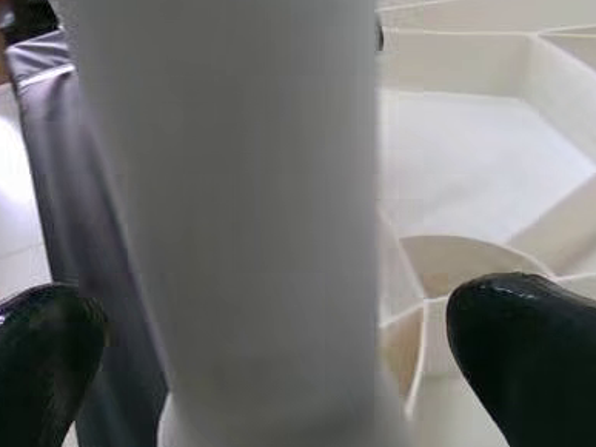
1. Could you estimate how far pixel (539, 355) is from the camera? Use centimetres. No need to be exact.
around 8 centimetres
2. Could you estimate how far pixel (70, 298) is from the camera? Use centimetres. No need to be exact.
around 9 centimetres
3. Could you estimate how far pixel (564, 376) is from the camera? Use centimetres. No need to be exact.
around 8 centimetres
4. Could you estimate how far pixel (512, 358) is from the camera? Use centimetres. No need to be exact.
around 9 centimetres
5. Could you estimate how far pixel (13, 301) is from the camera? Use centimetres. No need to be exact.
around 8 centimetres
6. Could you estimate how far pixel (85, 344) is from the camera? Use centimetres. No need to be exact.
around 9 centimetres
